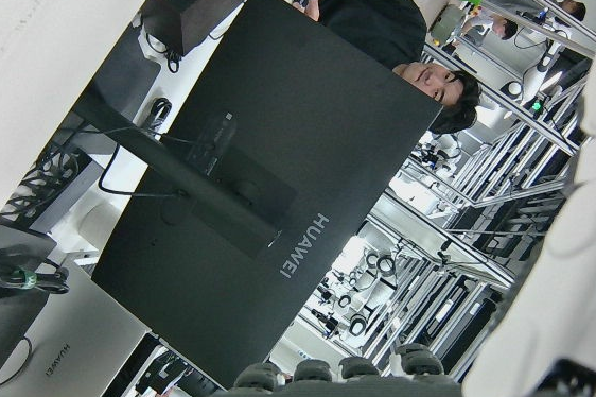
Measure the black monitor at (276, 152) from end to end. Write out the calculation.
True size ≈ 52.1 cm
Opposite edges: (154, 328), (350, 46)
Size in pixels = √((350 − 154)² + (328 − 46)²) = 343 px
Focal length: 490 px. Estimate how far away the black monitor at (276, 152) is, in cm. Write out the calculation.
Depth = focal length × true size / size in pixels = 490 × 52.1 / 343 = 74.4 cm
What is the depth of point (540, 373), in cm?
7.5
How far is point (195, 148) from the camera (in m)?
0.726
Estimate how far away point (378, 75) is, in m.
0.662
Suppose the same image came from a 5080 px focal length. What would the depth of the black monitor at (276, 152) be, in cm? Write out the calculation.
Depth = focal length × true size / size in pixels = 5080 × 52.1 / 343 = 771.6 cm
